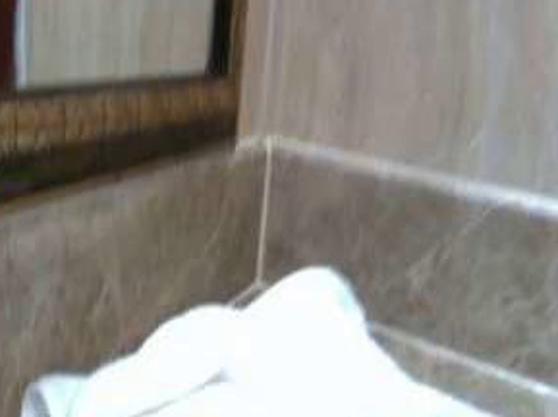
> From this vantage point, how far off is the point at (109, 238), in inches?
17.2 in
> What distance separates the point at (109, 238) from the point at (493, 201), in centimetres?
34.1 cm
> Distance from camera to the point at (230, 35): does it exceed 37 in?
No
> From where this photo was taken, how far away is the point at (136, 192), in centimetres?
46.0 cm
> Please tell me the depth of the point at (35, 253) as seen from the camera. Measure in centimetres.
37.0 cm
